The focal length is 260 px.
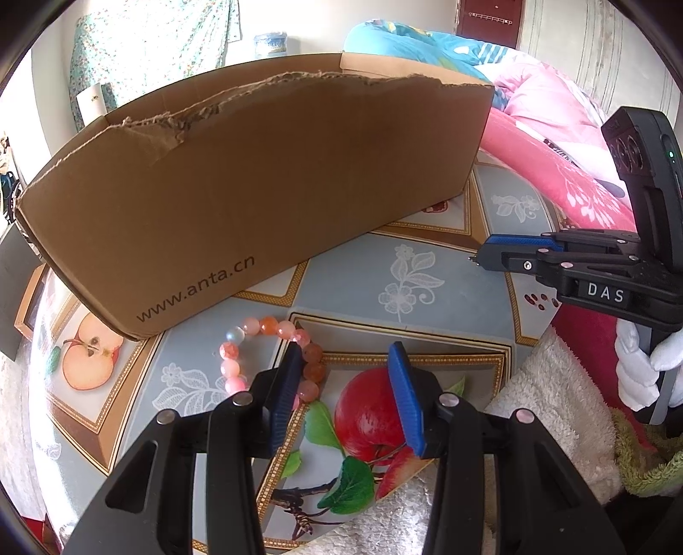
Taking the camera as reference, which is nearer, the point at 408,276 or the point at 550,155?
the point at 408,276

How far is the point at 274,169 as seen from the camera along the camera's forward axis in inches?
4.17

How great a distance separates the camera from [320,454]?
102mm

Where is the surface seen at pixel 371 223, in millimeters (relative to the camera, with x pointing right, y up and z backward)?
(21, 45, -180)

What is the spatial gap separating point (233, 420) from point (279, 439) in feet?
0.05

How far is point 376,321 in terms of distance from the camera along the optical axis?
146mm

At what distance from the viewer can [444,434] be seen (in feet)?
0.21

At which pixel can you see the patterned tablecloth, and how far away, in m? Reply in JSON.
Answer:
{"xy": [363, 273], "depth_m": 0.166}

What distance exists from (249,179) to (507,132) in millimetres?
439

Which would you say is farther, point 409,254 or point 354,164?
point 409,254

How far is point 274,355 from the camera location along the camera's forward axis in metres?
0.13

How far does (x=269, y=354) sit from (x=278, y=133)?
0.348 ft

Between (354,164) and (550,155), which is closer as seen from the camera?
(354,164)

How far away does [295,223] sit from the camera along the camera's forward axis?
0.14 meters

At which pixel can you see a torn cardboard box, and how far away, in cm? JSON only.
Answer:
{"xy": [255, 192], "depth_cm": 11.0}

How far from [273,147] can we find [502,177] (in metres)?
0.28

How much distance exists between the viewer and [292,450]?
0.335ft

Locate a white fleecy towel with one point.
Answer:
[546,410]

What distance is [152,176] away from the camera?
7.3 cm

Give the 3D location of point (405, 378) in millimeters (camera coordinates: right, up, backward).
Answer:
(23, -33, -91)
